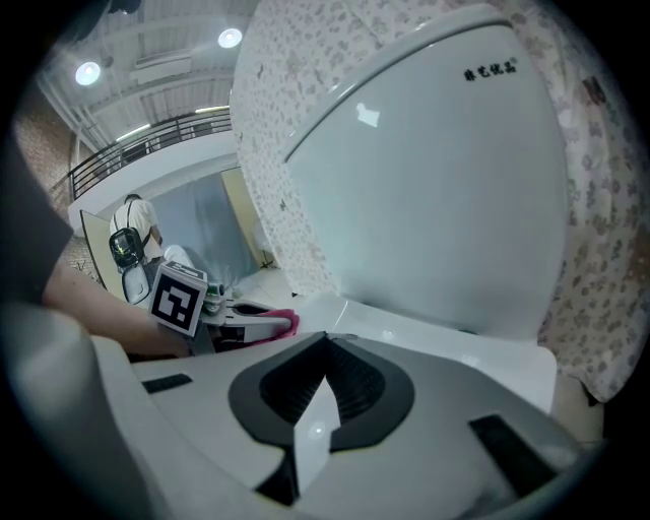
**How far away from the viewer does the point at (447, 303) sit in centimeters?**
Approximately 15.7 centimetres.

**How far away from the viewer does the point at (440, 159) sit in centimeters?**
Approximately 10.0 centimetres.

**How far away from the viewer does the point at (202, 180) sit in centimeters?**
Approximately 182.4 centimetres.

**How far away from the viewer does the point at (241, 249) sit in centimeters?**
Approximately 225.4 centimetres.

